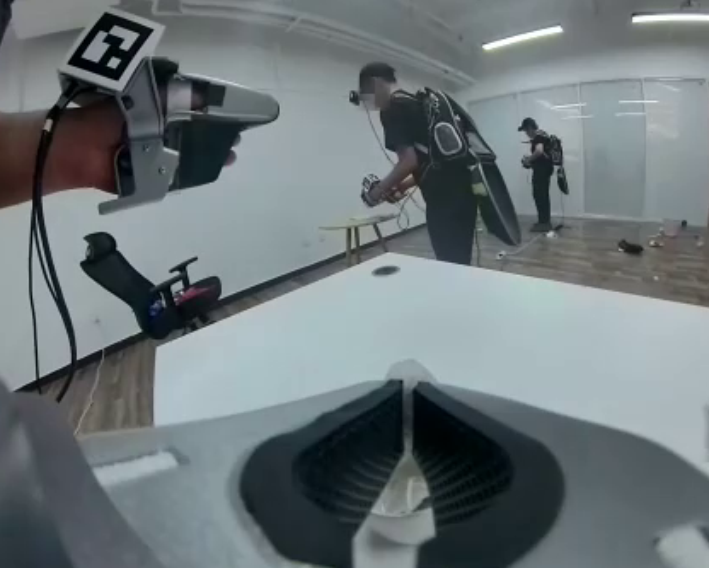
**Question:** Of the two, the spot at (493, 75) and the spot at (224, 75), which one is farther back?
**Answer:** the spot at (493, 75)

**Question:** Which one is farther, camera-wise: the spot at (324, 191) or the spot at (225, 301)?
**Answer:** the spot at (324, 191)

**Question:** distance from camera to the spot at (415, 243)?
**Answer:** roughly 3.37 m

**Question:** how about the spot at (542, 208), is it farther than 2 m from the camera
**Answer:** yes

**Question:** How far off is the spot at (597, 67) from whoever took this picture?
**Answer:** roughly 1.95 m

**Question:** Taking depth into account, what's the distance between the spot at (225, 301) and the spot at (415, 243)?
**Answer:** roughly 2.37 m

